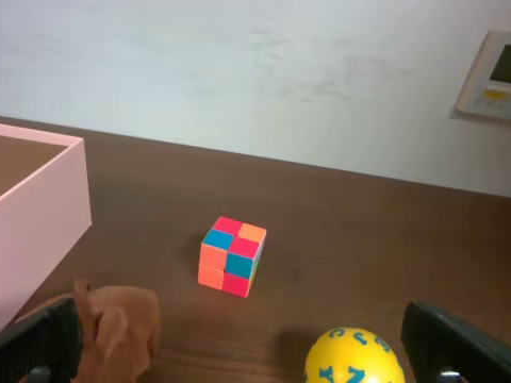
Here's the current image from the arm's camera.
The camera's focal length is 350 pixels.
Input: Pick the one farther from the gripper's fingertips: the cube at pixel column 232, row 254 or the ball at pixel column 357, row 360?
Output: the cube
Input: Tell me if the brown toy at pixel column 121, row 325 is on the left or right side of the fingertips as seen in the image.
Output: left
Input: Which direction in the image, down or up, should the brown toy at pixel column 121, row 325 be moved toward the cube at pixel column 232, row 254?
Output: up
